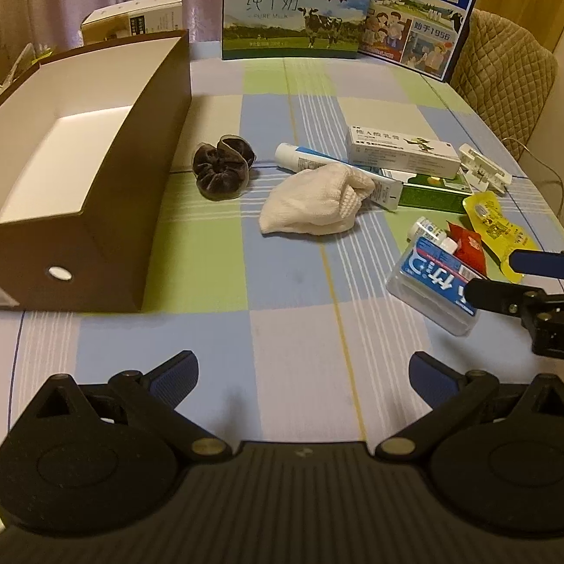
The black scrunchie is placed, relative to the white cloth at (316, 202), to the left in this shot.
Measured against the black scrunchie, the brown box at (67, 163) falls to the left in the image.
